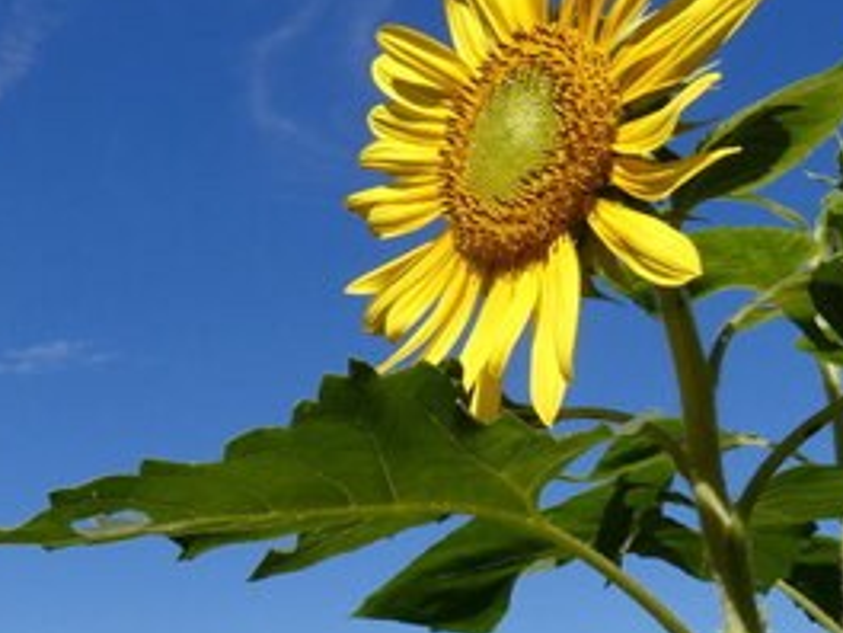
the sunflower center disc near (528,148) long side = 9 centimetres
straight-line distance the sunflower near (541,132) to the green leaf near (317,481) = 16 centimetres
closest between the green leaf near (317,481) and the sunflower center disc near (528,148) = the green leaf
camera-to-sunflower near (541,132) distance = 63 centimetres
